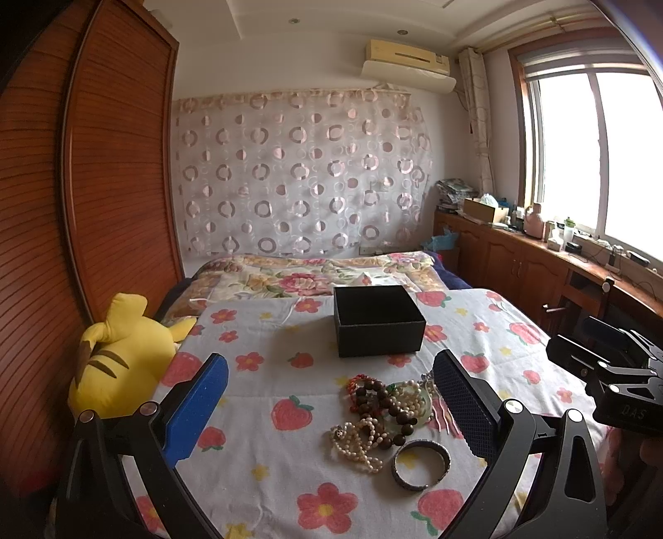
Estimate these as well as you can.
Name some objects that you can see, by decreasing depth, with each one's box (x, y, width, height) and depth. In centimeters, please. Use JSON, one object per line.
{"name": "blue plastic bag", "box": [421, 228, 38, 24], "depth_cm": 190.4}
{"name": "cardboard box", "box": [462, 199, 46, 24], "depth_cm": 169.6}
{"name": "pink bottle", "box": [524, 203, 21, 37], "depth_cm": 131.0}
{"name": "floral blanket", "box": [163, 252, 285, 73], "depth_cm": 124.3}
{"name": "black open box", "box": [334, 285, 92, 72], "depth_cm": 46.1}
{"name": "brown bead bracelet", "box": [348, 375, 71, 75], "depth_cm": 28.8}
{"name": "white pearl necklace", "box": [390, 380, 37, 39], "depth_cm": 27.0}
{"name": "white pearl necklace", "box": [330, 418, 57, 55], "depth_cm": 23.2}
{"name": "dark bangle bracelet", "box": [392, 439, 58, 53], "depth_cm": 20.8}
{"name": "floral blanket", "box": [154, 289, 458, 250], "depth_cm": 20.2}

